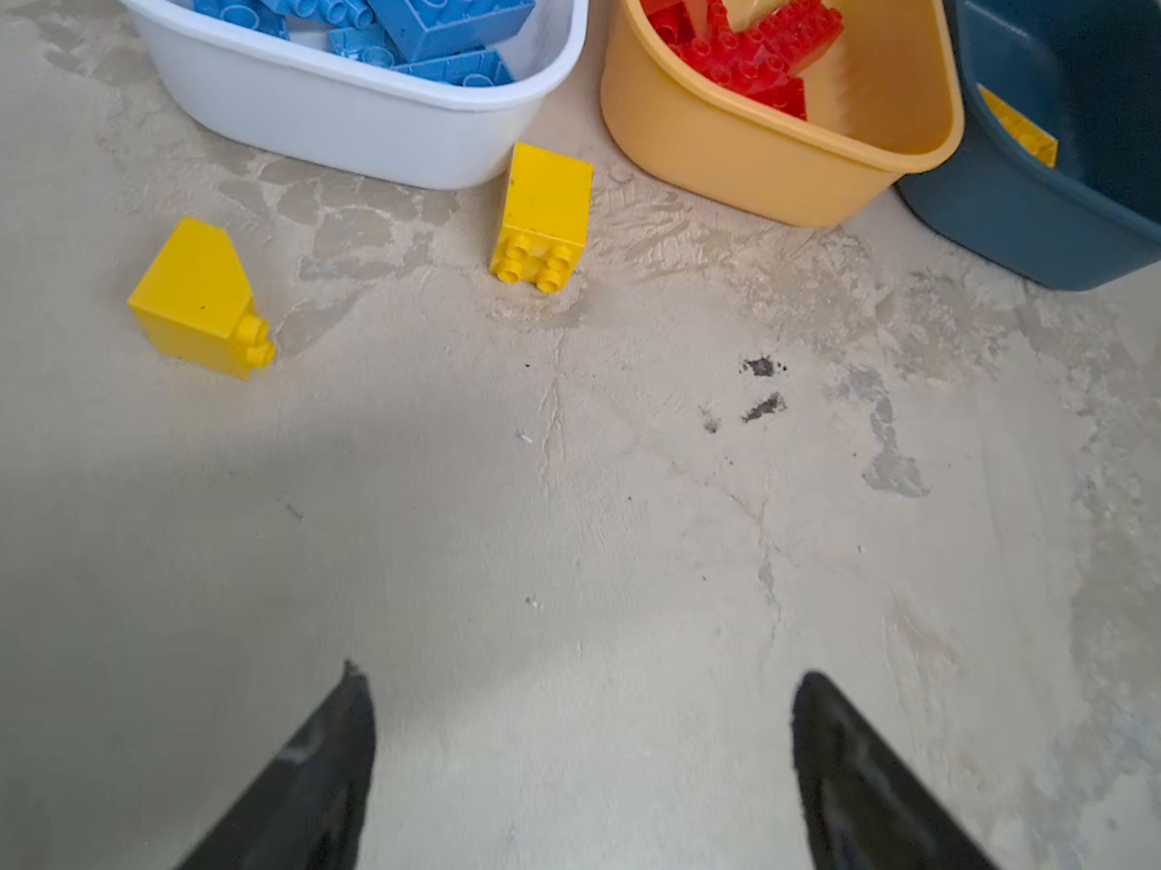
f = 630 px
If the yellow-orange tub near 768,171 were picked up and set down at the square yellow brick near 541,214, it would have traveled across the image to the left.
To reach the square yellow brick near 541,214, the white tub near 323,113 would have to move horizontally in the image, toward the right.
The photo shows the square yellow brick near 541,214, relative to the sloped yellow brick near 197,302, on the right.
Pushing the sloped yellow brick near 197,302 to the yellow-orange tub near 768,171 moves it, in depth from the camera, farther
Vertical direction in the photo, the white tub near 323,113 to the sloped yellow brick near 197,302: down.
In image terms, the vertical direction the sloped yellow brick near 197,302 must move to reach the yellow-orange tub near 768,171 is up.
